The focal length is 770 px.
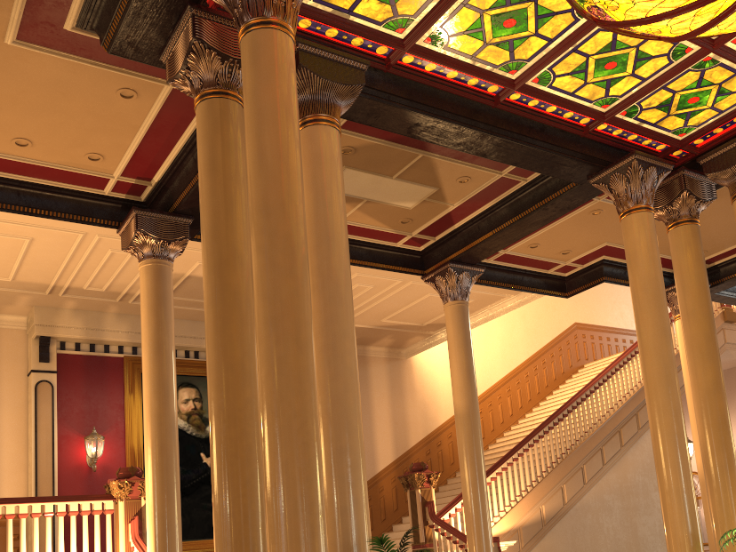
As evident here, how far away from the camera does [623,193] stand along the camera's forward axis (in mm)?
8571

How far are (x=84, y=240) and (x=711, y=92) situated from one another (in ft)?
24.7

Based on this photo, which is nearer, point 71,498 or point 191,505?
point 71,498

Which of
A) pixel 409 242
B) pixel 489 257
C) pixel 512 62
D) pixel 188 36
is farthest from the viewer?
pixel 489 257

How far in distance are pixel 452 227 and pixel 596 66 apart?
348 centimetres

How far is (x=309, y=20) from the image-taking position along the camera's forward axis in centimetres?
664

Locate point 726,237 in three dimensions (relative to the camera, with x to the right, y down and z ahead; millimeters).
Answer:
(5427, -577, 11799)

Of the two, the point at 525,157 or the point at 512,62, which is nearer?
the point at 512,62

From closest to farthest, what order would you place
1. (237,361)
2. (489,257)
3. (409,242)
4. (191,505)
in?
(237,361) → (409,242) → (489,257) → (191,505)

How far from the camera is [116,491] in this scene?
878cm

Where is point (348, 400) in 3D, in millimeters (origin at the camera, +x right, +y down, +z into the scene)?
(-130, 908, 5637)

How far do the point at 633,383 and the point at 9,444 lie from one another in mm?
11540

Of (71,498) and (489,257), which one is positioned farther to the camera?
(489,257)

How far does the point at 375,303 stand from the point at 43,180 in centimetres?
628

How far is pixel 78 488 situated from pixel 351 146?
7289 mm

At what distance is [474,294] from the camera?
13.6 metres

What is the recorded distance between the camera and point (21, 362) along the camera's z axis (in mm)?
12543

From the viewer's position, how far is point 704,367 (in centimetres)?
830

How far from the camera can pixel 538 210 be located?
9.60m

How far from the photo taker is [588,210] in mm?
10458

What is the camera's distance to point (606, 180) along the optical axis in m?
8.72

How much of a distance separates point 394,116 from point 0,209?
4.27 meters

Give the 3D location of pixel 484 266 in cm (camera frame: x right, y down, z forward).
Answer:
(178, -14, 1192)
